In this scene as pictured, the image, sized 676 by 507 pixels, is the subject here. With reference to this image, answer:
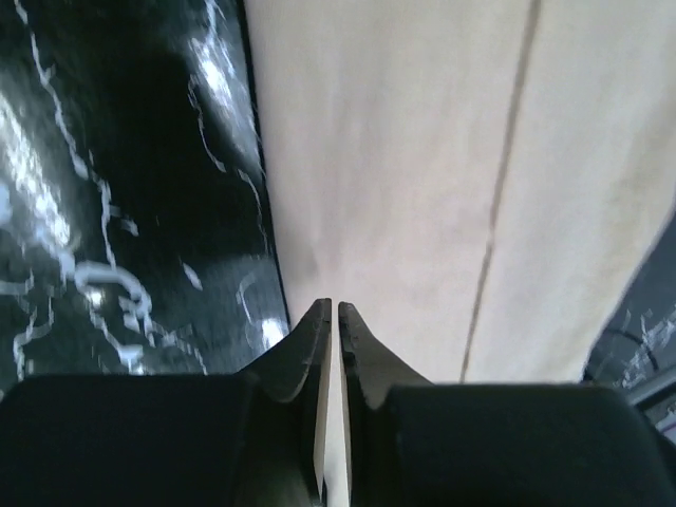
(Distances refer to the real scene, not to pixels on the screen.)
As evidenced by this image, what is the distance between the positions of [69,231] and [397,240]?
4.59 inches

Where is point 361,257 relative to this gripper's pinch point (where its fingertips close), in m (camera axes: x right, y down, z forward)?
(0.011, -0.019, 0.018)

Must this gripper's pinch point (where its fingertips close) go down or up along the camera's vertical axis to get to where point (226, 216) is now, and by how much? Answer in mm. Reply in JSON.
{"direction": "up", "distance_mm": 33}

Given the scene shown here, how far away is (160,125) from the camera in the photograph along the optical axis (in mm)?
118

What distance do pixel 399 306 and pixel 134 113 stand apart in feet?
0.44

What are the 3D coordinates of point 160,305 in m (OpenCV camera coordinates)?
(-0.065, 0.017, 0.148)

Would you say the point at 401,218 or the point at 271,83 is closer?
the point at 271,83

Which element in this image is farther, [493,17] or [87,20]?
[493,17]

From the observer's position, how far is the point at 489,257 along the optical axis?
20.8 centimetres

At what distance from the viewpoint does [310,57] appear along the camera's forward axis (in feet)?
0.40

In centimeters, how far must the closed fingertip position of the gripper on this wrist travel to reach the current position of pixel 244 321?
4.2

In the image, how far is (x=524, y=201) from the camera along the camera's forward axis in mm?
198

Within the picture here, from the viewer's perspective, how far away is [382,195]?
15.7 centimetres

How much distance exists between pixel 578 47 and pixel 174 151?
16.4cm

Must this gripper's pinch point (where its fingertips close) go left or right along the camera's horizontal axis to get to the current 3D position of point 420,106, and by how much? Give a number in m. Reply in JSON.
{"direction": "right", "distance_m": 0.031}

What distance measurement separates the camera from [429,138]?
15.4 cm

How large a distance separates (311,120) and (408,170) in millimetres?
45

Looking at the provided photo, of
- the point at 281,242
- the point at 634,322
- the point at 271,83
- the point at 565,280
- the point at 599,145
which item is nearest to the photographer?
the point at 271,83

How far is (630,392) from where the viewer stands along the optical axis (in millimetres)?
437

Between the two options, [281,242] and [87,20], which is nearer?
[87,20]

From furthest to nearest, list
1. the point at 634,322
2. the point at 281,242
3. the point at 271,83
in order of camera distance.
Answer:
the point at 634,322 > the point at 281,242 > the point at 271,83

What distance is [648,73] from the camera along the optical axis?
0.19 meters

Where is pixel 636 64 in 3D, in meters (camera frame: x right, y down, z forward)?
(0.135, -0.088, 0.186)

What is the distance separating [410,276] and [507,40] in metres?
0.10

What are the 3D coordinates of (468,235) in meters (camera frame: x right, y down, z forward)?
(0.060, -0.010, 0.192)

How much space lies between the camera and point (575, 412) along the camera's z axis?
0.105ft

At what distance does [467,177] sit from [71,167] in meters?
0.14
